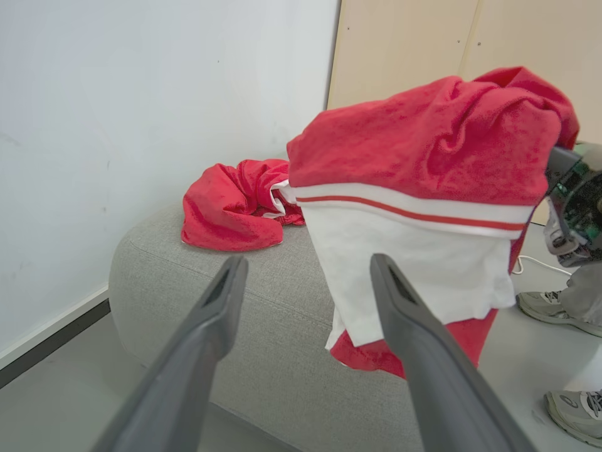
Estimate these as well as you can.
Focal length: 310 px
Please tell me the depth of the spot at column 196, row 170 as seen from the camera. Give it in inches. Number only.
35.0

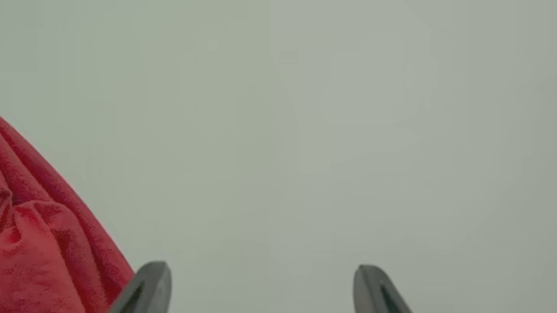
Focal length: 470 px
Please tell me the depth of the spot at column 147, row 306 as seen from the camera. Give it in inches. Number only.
3.5

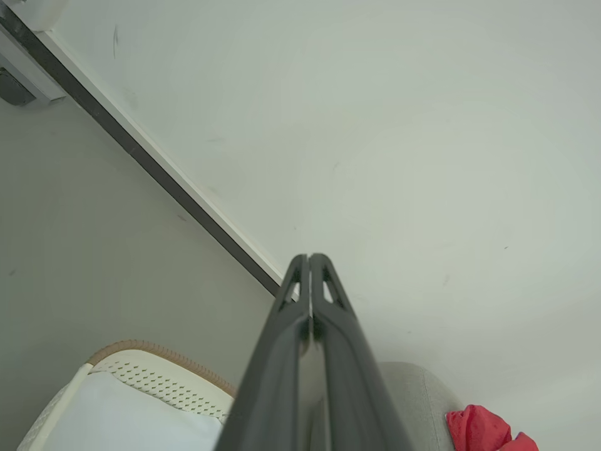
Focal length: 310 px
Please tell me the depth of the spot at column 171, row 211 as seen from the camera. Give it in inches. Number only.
28.9

